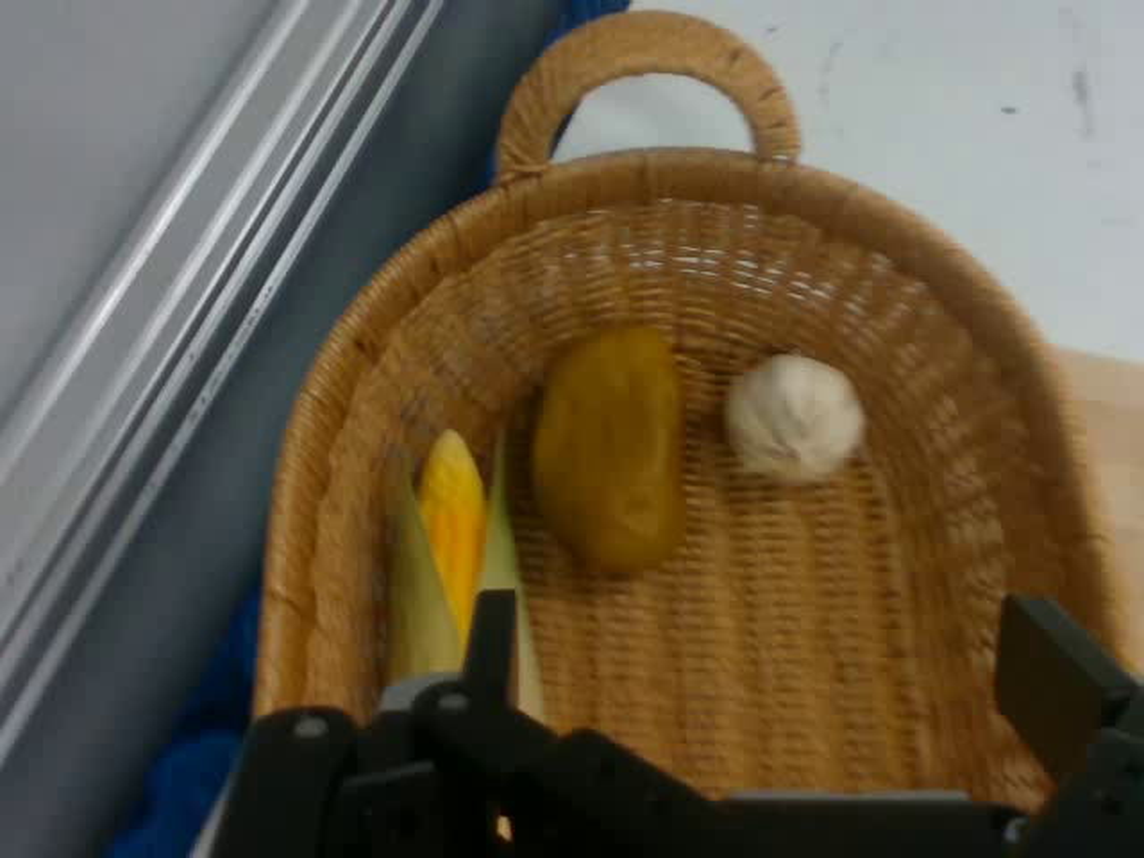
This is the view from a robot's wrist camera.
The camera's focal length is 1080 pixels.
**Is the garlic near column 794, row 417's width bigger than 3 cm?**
yes

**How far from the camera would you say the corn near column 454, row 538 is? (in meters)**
Depth: 0.375 m.

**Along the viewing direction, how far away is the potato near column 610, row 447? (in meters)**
The potato near column 610, row 447 sits about 0.371 m away.

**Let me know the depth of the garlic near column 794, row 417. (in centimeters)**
Its depth is about 37.7 cm.

